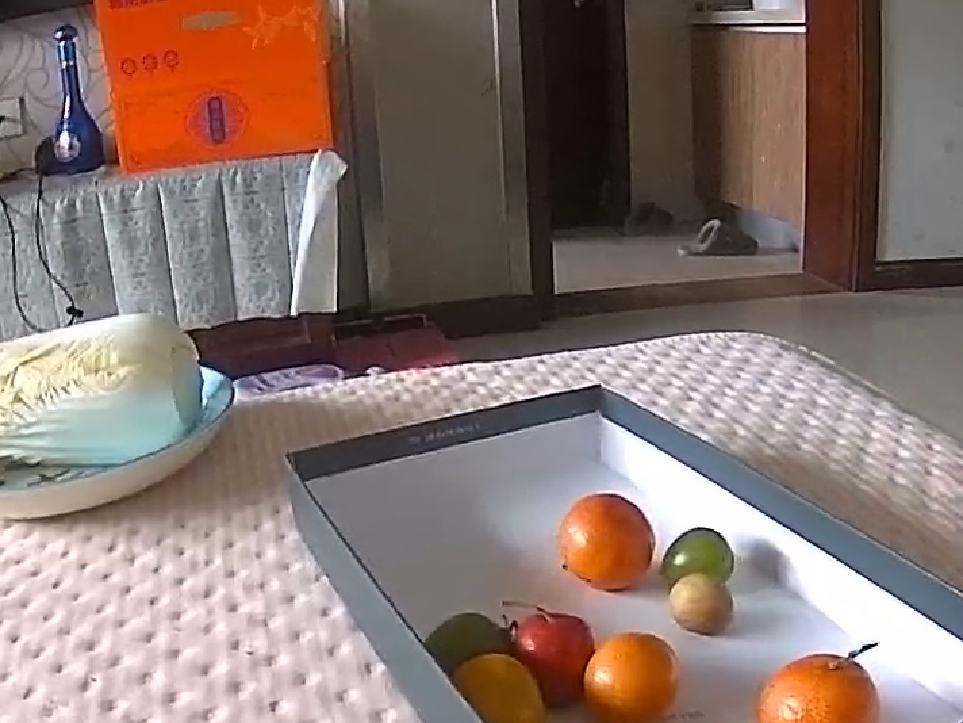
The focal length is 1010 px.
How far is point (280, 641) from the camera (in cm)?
40.5
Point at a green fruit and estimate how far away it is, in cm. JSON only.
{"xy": [698, 555], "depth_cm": 39.3}
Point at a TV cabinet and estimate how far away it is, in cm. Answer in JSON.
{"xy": [29, 274], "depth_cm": 174.3}
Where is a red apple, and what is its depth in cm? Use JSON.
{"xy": [552, 650], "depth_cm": 34.1}
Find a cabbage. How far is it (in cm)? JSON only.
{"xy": [56, 396], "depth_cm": 53.4}
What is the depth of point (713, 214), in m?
3.601
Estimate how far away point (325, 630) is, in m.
0.412
